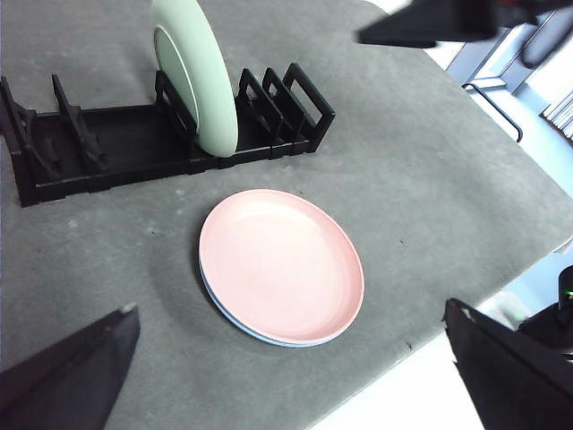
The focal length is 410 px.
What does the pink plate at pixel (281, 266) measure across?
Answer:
About 20.0 centimetres, judging by the image.
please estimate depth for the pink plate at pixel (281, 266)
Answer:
It's about 48.9 centimetres away.
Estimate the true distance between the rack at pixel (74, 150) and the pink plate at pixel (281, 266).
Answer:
roughly 27.7 centimetres
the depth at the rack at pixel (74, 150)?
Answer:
It's 47.5 centimetres away.
